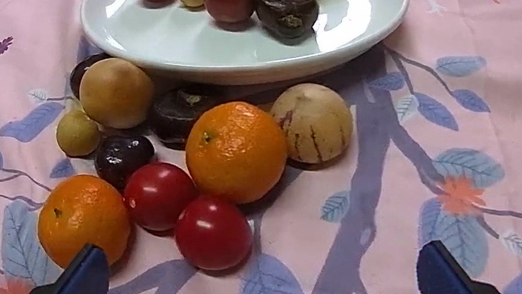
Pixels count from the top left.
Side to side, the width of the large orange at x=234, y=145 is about 44 mm.
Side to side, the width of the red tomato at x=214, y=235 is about 32 mm.
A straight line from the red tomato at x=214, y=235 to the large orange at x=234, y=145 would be 38 mm long.
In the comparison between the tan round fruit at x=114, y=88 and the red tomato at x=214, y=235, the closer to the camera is the red tomato.
